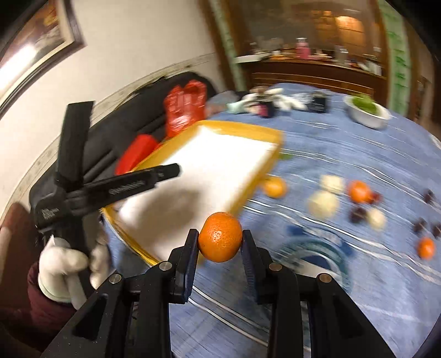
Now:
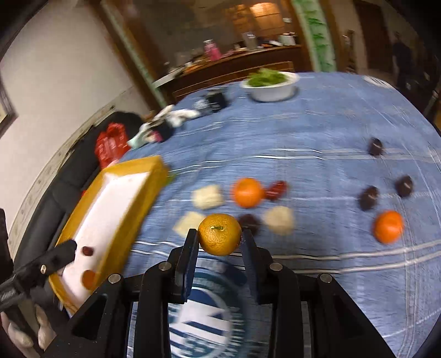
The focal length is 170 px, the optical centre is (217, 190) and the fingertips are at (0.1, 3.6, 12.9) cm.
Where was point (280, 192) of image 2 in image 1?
[374, 200]
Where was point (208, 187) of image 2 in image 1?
[334, 176]
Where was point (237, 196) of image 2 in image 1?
[352, 191]
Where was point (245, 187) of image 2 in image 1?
[360, 187]
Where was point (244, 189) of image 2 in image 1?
[359, 188]
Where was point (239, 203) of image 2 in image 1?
[352, 197]
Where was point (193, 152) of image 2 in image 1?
[303, 140]
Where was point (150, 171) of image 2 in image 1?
[276, 143]
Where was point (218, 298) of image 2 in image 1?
[333, 263]
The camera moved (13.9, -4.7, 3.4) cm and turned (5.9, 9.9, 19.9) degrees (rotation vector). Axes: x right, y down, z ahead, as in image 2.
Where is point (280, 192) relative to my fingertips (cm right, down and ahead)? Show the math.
Same point in image 1: (374, 200)
Lens distortion: too large to triangulate
Depth by eye ~ 18.4 cm
Right of the camera ~ 7.1 cm
Down from the camera ~ 0.2 cm
From the fingertips = (right, down, depth) - fingertips = (7.1, 0.2, 18.4) - (0.1, 3.6, 12.9) = (7.0, -3.4, 5.5) cm
Would closing now pinch that exact spot? no
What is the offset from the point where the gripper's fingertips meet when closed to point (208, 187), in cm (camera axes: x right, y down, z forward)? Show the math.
Same point in image 1: (334, 176)
Lens distortion: too large to triangulate
Depth by eye ~ 21.2 cm
Right of the camera = (x - centre x) * depth / focal length = (208 - 217) * 21.2 / 170 = -1.1 cm
Down from the camera = (y - centre y) * depth / focal length = (187 - 190) * 21.2 / 170 = -0.4 cm
From the fingertips = (right, down, depth) - fingertips = (-1.1, -0.4, 21.2) - (0.1, 3.6, 12.9) = (-1.2, -4.0, 8.3) cm
Would closing now pinch that exact spot? no
